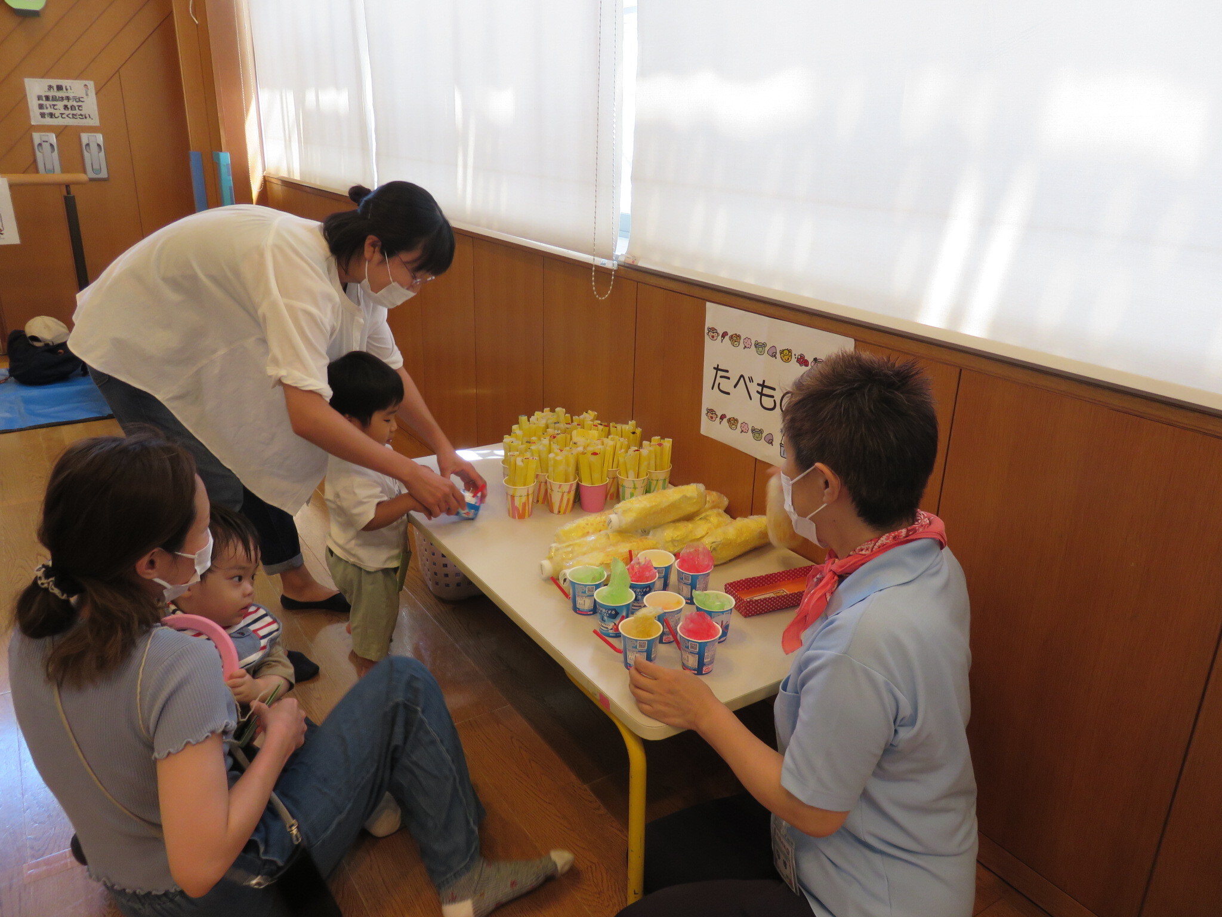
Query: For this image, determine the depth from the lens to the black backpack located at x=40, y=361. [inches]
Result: Roughly 181.5 in from the viewpoint.
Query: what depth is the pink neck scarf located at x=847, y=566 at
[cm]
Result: Approximately 148.8 cm.
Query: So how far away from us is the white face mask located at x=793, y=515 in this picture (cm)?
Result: Roughly 155.1 cm.
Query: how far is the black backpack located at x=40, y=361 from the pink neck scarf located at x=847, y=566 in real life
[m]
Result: About 4.100 m apart.
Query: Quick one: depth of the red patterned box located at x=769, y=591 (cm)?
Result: Approximately 194.0 cm.
